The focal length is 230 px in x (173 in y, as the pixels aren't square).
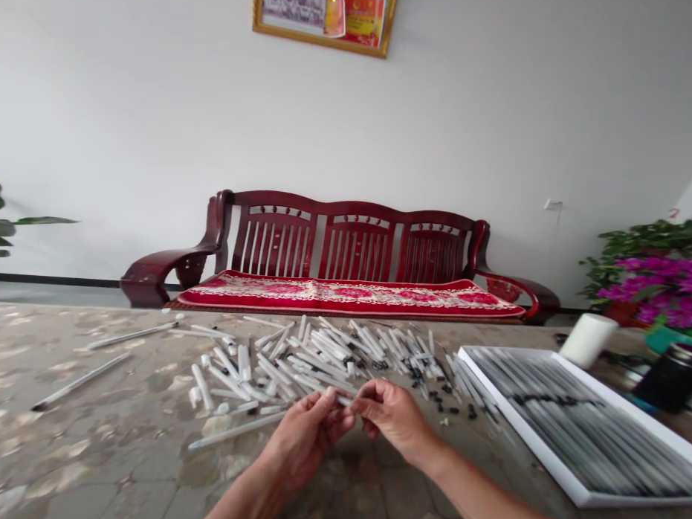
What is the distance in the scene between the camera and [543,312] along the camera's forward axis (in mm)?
1101

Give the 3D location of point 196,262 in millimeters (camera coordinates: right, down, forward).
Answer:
(-726, 17, 1172)

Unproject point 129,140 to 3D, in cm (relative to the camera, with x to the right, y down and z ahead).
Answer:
(-135.1, -99.1, 149.5)

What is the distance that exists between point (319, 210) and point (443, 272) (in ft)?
3.208

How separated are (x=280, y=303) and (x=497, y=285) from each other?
4.028 feet

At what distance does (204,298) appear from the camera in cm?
96.2

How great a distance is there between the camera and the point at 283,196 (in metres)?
1.382

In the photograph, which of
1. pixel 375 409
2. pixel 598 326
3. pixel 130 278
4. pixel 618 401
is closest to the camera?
pixel 375 409

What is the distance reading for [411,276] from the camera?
153.8 centimetres

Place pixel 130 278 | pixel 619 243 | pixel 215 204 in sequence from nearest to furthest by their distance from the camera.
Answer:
pixel 130 278 → pixel 215 204 → pixel 619 243

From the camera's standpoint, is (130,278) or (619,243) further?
(619,243)

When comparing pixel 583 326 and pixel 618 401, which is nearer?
pixel 618 401

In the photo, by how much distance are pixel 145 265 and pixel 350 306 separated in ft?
2.675

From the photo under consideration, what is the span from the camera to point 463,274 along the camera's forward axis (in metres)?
1.614

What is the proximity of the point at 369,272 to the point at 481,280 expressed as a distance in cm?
74.2

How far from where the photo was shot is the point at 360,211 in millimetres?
1439

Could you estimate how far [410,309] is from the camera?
1043mm

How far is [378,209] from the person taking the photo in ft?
4.708

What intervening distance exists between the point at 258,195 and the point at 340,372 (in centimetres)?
128.5

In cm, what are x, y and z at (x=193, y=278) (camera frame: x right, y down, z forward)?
(-71.5, 11.8, 113.8)

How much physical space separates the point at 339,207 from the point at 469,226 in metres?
0.912

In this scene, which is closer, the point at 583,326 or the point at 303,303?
the point at 583,326

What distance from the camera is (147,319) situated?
600 millimetres
